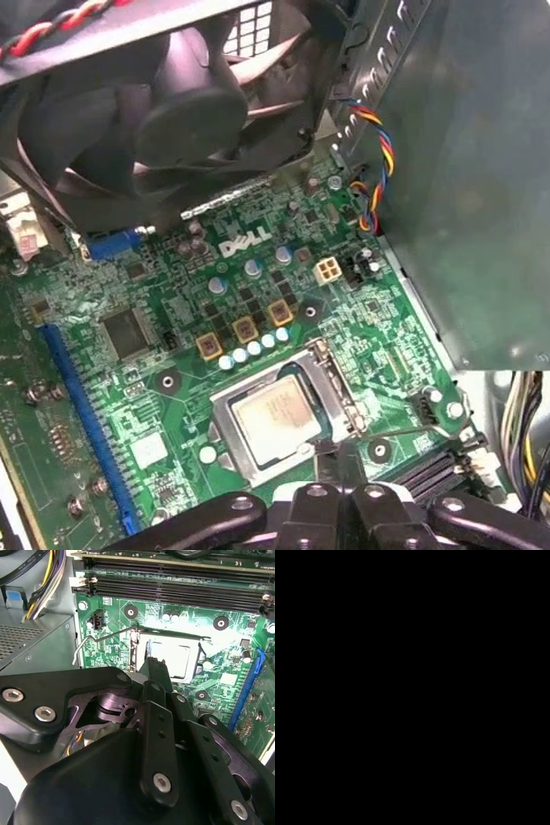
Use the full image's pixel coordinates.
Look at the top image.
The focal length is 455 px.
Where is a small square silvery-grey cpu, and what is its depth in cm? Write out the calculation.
Position in the image: (272, 415)
Edges: (244, 437), (309, 405)
Apparent size = √((309 - 244)² + (437 - 405)²) = 72 px
Physical size ≈ 3.3 cm
Depth = focal length × physical size / apparent size = 455 × 3.3 / 72 = 20.9 cm
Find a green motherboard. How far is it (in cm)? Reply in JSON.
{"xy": [173, 343], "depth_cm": 21.0}
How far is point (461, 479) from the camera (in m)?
0.217
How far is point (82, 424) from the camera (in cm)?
19.0
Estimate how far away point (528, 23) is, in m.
0.114
